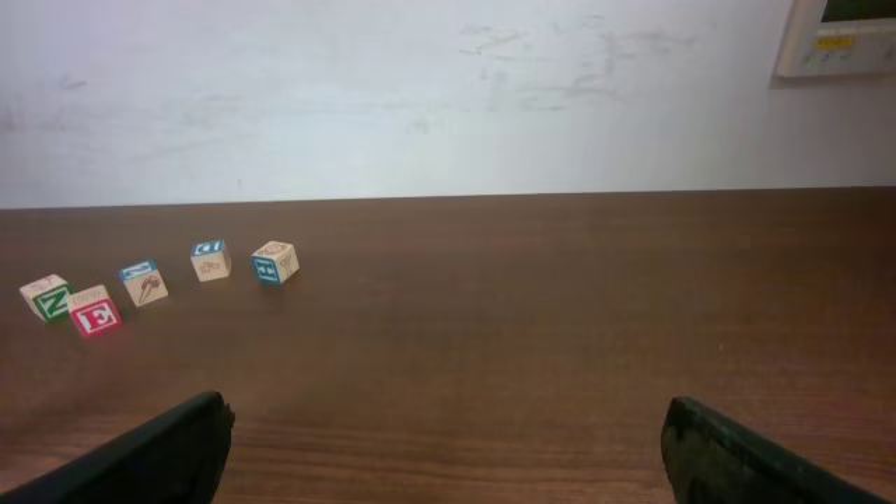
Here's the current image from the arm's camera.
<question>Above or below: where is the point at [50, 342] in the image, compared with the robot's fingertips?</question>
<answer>above</answer>
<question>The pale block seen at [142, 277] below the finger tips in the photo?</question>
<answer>no</answer>
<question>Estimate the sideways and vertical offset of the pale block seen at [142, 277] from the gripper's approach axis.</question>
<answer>29.3 centimetres to the left and 13.3 centimetres down</answer>
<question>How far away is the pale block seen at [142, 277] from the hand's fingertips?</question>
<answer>44.8 centimetres</answer>
